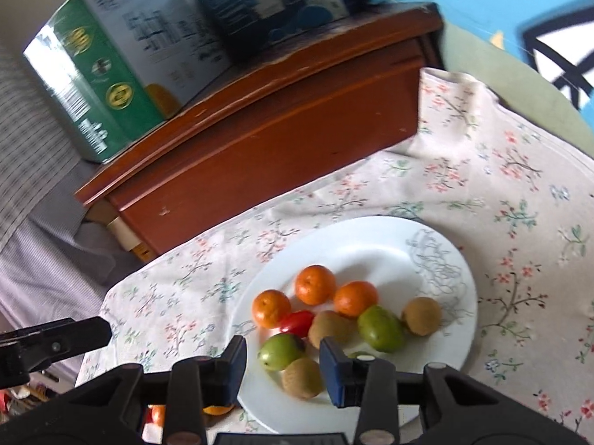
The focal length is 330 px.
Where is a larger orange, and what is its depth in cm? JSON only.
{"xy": [354, 297], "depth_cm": 22.9}
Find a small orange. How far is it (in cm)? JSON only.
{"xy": [314, 283], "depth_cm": 26.1}
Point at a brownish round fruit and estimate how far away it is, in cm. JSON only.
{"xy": [422, 313], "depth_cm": 19.6}
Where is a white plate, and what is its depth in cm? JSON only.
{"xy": [407, 259], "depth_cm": 25.6}
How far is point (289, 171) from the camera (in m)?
0.382
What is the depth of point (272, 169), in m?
0.381
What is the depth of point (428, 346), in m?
0.198
